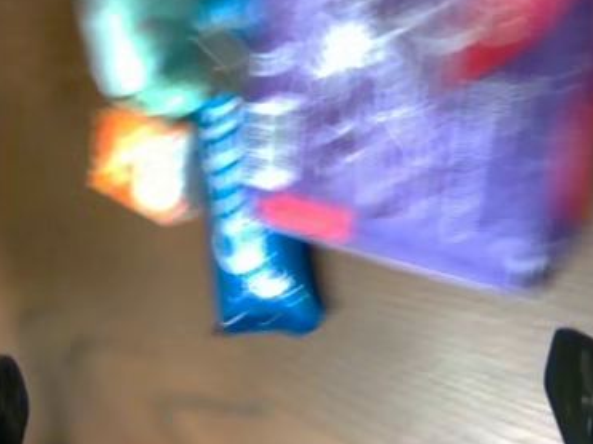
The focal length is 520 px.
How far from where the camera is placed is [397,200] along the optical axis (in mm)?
166

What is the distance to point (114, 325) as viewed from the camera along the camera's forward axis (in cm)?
37.3

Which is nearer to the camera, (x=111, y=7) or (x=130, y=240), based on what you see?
(x=111, y=7)

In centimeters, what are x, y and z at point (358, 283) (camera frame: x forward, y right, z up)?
(24.5, 2.9, -2.8)

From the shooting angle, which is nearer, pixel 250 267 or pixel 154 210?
pixel 250 267

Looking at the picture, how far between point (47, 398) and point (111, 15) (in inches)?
13.77

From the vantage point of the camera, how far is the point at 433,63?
0.15 metres

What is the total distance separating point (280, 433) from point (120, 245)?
166 mm

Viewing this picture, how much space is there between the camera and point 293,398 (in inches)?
10.93

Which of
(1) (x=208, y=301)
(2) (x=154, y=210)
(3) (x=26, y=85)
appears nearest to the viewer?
(2) (x=154, y=210)

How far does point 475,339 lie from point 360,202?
0.279ft

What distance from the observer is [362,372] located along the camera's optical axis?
9.85 inches

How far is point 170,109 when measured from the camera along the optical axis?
26.5cm

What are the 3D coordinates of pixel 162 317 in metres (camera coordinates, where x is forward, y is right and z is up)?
(0.338, -0.088, -0.062)

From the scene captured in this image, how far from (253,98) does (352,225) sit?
0.202 feet

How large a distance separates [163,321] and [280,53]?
0.21 meters

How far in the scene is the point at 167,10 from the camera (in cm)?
25.2

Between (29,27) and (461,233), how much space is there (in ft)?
1.30

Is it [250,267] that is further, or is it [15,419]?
[250,267]

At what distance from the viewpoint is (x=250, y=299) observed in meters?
0.26

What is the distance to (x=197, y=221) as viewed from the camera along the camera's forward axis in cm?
30.7

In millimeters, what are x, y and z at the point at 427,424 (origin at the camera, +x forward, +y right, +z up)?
(233, 57, -88)

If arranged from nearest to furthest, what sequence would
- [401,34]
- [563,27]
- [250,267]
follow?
[563,27], [401,34], [250,267]
